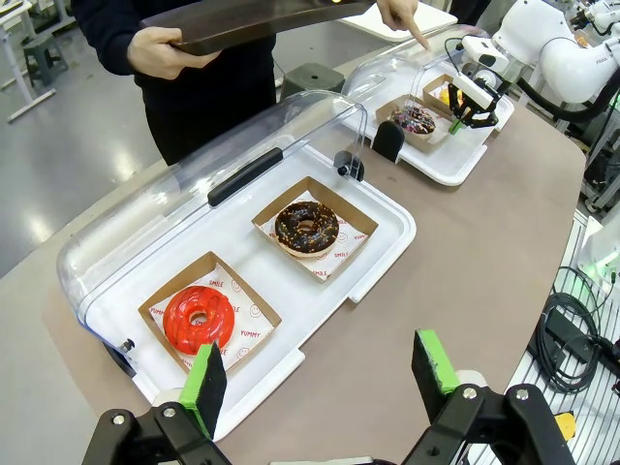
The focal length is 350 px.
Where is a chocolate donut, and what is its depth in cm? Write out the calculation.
Position in the image: (306, 225)
Endpoints: (275, 229), (338, 229)
Apparent size = 338 - 275 = 63 px
Physical size: about 9.0 cm
Distance from the camera = focal length * physical size / apparent size = 350 * 9.0 / 63 = 50.0 cm
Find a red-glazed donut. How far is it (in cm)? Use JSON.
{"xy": [195, 300], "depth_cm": 42.1}
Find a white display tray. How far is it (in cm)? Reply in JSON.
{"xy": [304, 302], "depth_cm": 46.8}
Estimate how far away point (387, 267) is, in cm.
48.5
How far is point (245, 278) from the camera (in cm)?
48.1
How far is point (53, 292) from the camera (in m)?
0.447
